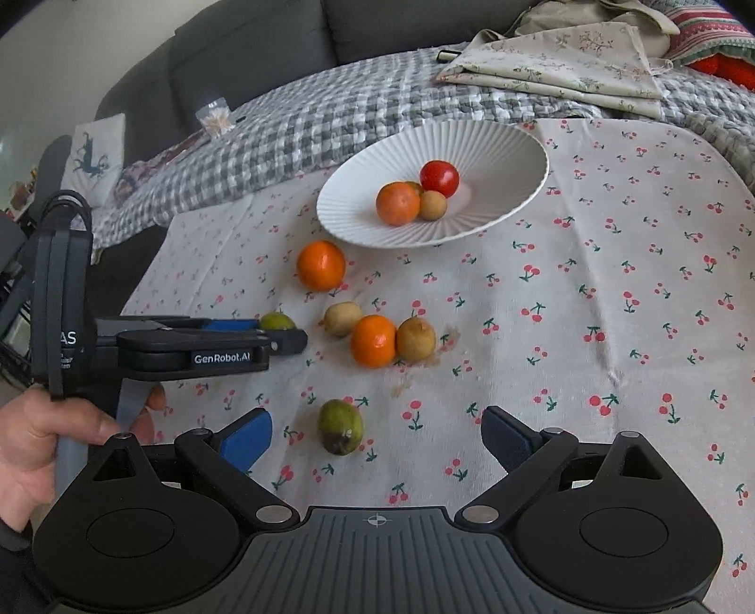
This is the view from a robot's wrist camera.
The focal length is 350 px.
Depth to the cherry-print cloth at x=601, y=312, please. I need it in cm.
19.7 cm
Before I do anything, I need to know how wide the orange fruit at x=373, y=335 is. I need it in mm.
29 mm
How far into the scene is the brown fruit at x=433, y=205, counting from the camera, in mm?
286 mm
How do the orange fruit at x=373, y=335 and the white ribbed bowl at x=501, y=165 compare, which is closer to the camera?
the orange fruit
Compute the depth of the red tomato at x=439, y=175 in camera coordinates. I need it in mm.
295 mm
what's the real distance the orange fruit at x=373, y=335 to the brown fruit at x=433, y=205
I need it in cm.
13.7 cm
